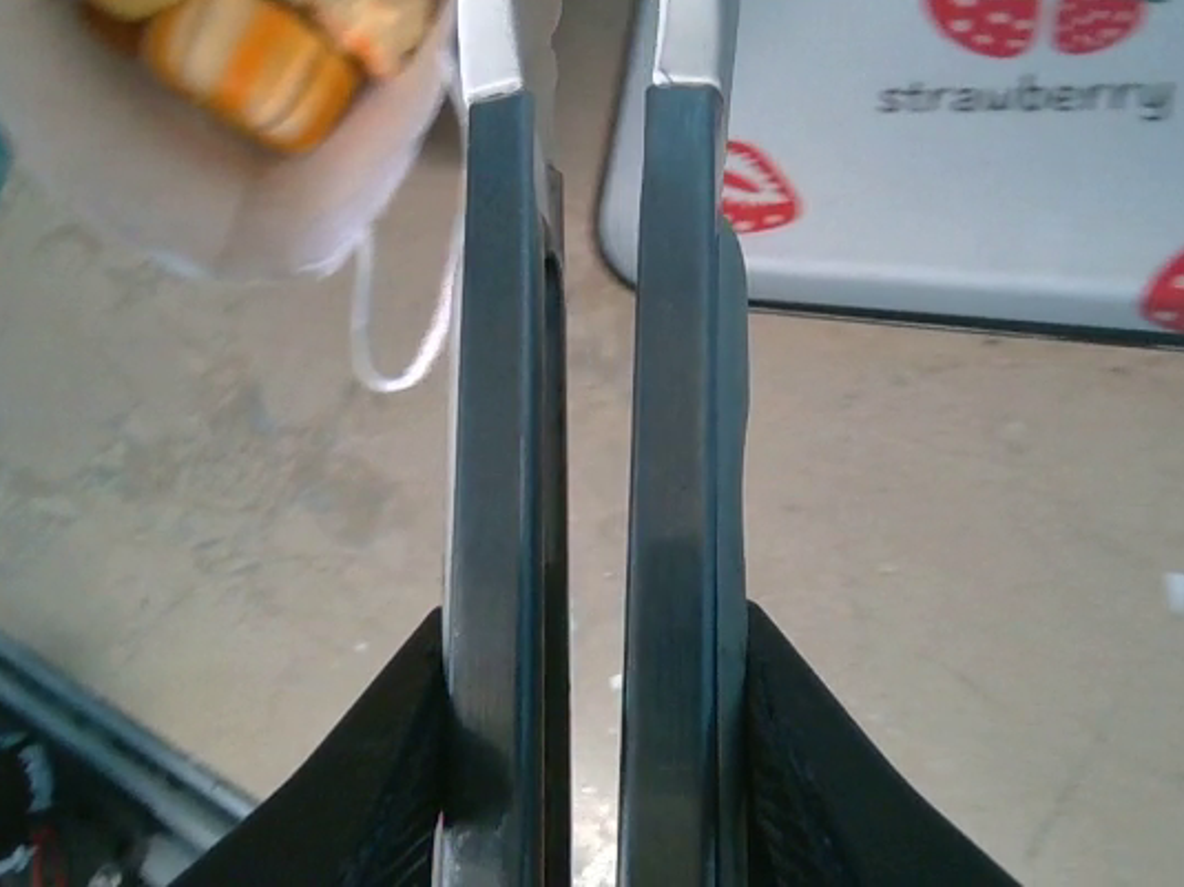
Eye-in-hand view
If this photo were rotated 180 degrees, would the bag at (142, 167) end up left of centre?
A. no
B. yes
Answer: A. no
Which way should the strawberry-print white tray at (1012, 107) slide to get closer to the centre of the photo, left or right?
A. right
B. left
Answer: B. left
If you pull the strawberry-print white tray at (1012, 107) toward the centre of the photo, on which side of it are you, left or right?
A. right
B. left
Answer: B. left
